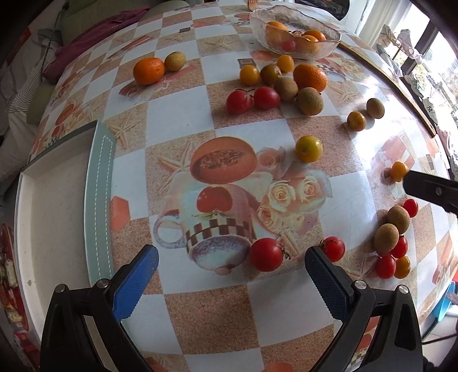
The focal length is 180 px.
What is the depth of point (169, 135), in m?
0.147
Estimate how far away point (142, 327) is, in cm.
10.9
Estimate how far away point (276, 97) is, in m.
0.136
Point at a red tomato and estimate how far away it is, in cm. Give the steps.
Position in the image: (266, 255)
Endpoints: (254, 267), (279, 242)
Span in the image = √((279 − 254)² + (267 − 242)²) = 35 px
Physical span ≈ 2.2 cm
Distance = focal length × physical span ÷ span in the image = 180 × 2.2 ÷ 35 = 11.3 cm
